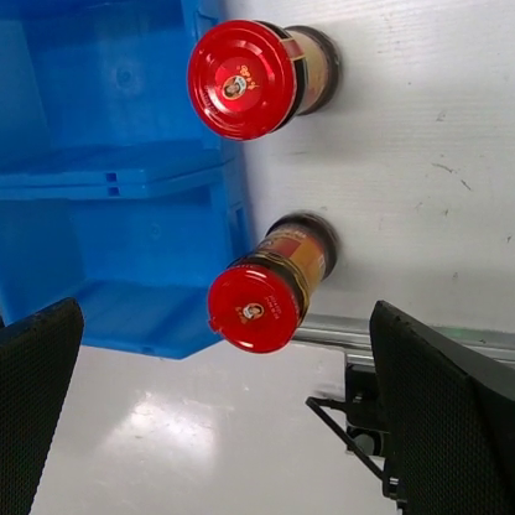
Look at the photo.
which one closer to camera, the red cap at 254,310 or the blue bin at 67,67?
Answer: the red cap
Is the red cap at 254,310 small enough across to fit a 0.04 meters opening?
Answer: nope
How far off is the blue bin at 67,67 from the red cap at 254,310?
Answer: around 12.6 inches
